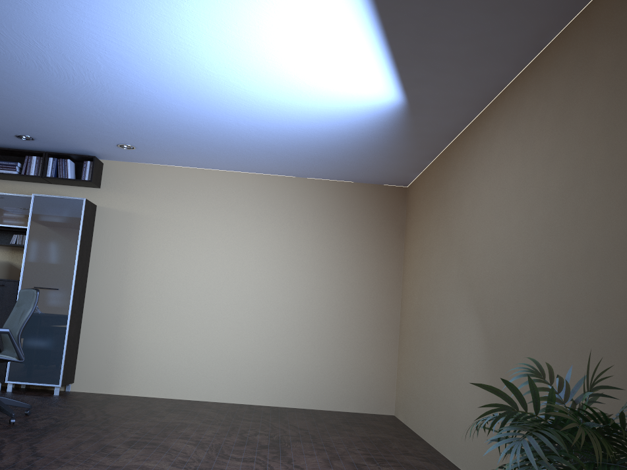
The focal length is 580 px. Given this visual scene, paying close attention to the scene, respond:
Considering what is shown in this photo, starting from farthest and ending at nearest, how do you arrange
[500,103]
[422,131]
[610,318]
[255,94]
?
[422,131] > [255,94] > [500,103] > [610,318]

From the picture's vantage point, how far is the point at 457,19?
12.0 feet

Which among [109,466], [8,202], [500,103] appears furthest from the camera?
[8,202]

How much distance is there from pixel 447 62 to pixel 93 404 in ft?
16.9

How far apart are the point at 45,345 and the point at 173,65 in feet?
13.5

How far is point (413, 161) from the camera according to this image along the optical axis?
6747mm

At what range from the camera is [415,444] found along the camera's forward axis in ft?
18.7

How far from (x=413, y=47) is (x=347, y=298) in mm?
4248

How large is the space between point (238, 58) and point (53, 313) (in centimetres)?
429

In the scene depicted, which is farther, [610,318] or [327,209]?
[327,209]

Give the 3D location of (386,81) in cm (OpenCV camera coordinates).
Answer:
(57, -121, 463)

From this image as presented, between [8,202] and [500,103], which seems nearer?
[500,103]

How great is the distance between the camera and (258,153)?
693 centimetres

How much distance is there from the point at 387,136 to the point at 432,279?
5.19 feet

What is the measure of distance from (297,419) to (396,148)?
3.22 m

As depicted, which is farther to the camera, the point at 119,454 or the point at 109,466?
the point at 119,454

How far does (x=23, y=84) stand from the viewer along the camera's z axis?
5.27m

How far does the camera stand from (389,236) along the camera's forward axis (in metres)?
7.86

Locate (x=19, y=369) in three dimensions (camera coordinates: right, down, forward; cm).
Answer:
(-350, 160, 688)

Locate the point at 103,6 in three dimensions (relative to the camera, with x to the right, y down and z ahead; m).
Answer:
(-1.37, -1.49, 3.81)

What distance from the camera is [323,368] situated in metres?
7.56

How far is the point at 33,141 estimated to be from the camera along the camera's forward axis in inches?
281

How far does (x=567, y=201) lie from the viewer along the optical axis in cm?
341
